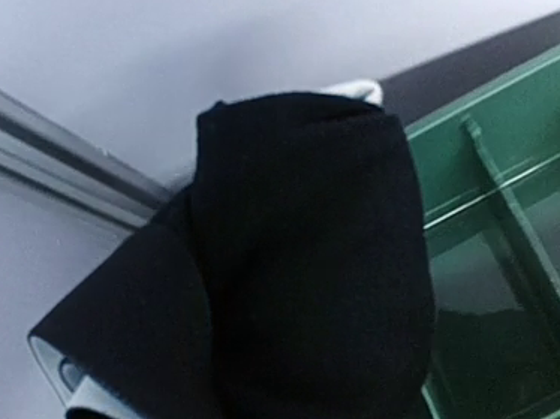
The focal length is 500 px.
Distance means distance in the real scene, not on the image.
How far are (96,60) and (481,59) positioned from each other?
0.173 meters

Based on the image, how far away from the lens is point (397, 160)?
10.0cm

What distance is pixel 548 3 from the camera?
0.607 ft

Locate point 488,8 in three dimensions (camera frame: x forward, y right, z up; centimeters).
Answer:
(18.8, 8.7, 8.5)

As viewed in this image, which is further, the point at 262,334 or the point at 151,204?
the point at 151,204

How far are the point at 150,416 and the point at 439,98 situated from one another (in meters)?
0.219

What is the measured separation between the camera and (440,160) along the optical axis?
0.204 metres

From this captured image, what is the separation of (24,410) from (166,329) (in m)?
0.174

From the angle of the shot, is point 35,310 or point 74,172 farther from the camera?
point 74,172

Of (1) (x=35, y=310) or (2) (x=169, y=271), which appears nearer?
(2) (x=169, y=271)

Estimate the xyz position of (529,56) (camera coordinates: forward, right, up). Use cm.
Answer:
(21.5, 12.0, 7.4)

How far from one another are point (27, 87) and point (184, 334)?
0.169 meters

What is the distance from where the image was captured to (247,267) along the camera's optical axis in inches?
3.59

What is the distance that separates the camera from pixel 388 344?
84mm

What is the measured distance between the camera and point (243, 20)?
0.186m

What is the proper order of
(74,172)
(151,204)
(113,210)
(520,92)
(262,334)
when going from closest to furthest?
1. (262,334)
2. (520,92)
3. (74,172)
4. (113,210)
5. (151,204)

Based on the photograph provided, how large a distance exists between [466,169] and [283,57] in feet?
0.310

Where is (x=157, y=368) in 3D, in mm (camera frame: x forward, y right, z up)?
(77, -20, -26)

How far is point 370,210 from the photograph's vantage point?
0.093m

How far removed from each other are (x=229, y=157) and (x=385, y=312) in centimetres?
4.1

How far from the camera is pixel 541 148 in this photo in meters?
0.216

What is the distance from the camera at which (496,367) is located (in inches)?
8.49

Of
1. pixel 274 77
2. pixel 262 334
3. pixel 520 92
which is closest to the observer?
pixel 262 334
